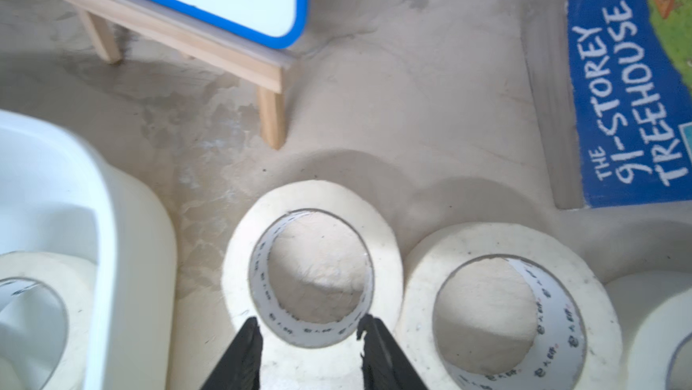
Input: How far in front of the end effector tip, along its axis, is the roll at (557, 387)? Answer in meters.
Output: Still 0.026 m.
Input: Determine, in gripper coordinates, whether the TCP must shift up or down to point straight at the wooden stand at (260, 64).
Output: Go up.
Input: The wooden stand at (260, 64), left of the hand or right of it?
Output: Confirmed: left.
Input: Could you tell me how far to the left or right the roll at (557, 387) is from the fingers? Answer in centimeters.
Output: 13.8 cm right.
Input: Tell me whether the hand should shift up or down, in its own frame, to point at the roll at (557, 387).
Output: Shift down.
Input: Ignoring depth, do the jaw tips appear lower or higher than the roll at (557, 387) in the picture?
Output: The jaw tips are higher in the picture.
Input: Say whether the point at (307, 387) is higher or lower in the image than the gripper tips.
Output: In the image, the point at (307, 387) appears lower than the gripper tips.
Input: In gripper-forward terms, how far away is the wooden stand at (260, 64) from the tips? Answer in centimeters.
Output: Estimated 8.4 cm.
